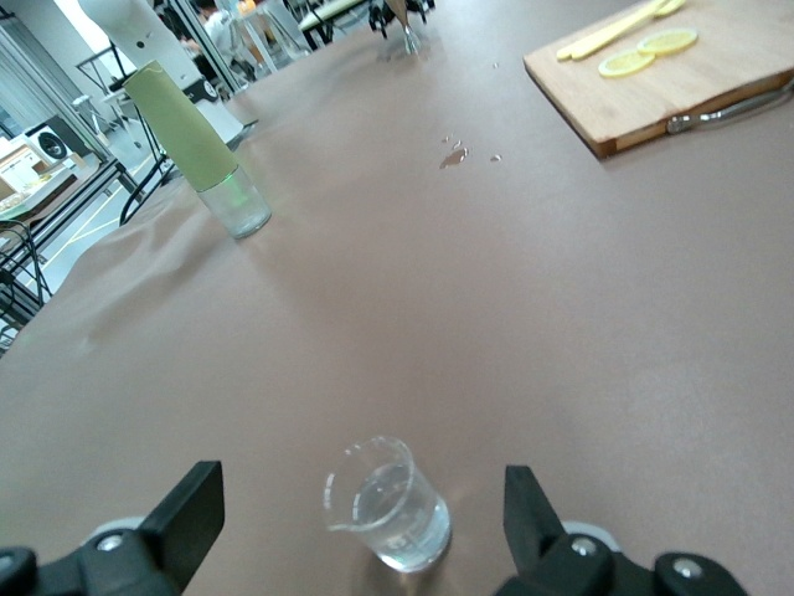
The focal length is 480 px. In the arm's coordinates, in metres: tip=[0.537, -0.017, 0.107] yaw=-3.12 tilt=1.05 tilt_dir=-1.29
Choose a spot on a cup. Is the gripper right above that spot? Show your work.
Cup: pixel (379, 497)
Going straight down, the gripper lands at: (475, 585)
Error right in the image ~ -0.042 m
Error up in the image ~ 0.045 m
Image right, in the arm's axes = (cos(yaw), sin(yaw)) = (cos(-3.12), sin(-3.12)) = (-1.000, -0.022)
Image up, in the arm's axes = (-sin(yaw), cos(yaw)) = (0.022, -1.000)
Move = error right * image right + error up * image up = -0.042 * (-1.000, -0.022) + 0.045 * (0.022, -1.000) = (0.043, -0.044) m
New position = tip + move = (0.537, -0.017) + (0.043, -0.044) = (0.580, -0.061) m
Distance to move = sqrt(0.043**2 + (-0.044)**2) = 0.062 m
Lined up (within 0.02 m)? 0.062 >= 0.02, so no
